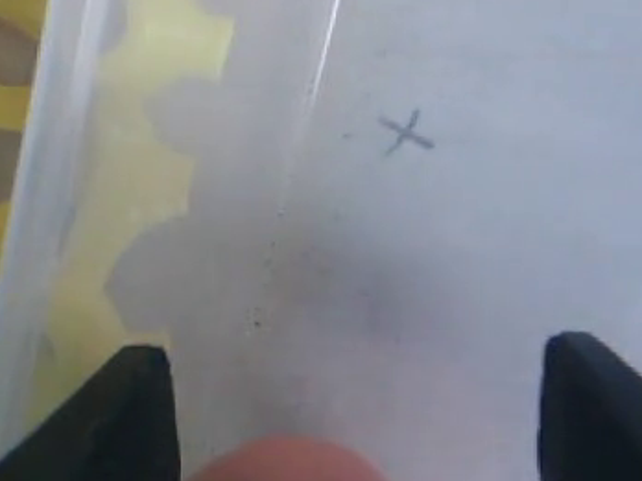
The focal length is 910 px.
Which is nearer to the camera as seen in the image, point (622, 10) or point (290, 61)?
point (622, 10)

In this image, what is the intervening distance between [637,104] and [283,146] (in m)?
0.061

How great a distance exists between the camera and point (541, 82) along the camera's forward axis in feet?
0.461

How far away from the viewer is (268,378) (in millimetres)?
171

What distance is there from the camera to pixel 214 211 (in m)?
0.165

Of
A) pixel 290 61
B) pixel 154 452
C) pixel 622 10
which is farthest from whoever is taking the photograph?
pixel 290 61

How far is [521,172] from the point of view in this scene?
0.474ft

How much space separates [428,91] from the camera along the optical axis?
0.489 ft

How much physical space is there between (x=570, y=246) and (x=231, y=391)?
0.070 metres

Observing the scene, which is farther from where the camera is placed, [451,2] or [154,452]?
[451,2]

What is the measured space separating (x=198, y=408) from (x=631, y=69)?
100mm

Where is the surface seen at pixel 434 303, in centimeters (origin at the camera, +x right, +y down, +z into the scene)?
(1.9, 1.0, 15.4)

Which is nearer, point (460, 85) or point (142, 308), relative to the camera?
point (460, 85)

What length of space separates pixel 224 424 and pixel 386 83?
0.072m

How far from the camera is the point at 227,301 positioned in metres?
0.171

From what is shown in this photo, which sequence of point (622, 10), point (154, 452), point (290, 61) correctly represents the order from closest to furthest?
point (154, 452) < point (622, 10) < point (290, 61)

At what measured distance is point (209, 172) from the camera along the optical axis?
0.162 meters

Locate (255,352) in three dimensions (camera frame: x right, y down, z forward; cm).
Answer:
(-1.2, 2.1, 17.1)

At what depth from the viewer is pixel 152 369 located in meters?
0.109

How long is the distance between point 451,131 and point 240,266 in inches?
1.85

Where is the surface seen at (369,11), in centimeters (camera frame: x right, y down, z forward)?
(0.8, -3.9, 15.0)

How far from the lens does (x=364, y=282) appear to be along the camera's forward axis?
0.160 m

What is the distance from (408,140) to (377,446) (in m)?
0.054
